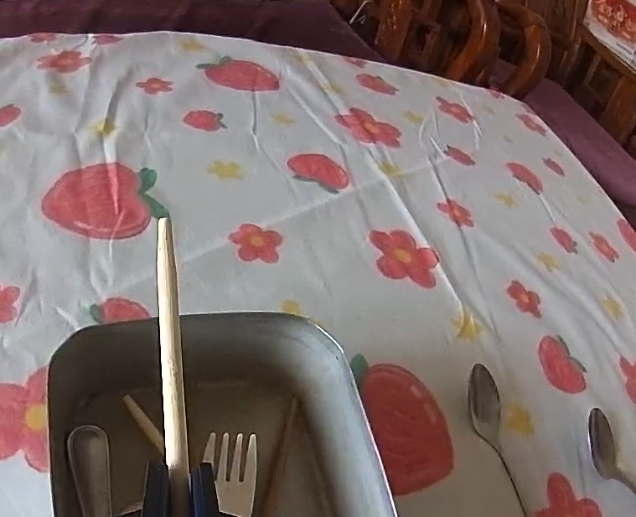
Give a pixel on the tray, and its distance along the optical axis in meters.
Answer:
(339, 366), 0.215 meters

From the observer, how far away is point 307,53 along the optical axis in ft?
1.968

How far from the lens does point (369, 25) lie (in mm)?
1060

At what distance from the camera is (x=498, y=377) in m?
0.318

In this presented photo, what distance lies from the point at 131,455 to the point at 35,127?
0.920ft

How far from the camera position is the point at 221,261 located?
0.307 meters

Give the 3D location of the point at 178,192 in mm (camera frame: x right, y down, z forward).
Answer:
(-93, -46, 341)

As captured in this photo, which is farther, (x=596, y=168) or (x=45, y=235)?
(x=596, y=168)

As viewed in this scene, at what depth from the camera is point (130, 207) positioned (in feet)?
1.037

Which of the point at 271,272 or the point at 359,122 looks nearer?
the point at 271,272

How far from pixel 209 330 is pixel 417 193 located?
0.897 ft

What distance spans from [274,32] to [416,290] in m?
0.741

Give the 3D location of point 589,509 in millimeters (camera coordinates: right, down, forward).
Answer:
(186, 144, 271)

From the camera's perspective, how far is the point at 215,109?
0.435m

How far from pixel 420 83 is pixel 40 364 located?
1.904 ft

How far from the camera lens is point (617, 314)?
43.6cm

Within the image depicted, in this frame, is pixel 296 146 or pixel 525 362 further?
pixel 296 146

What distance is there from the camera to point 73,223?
292mm
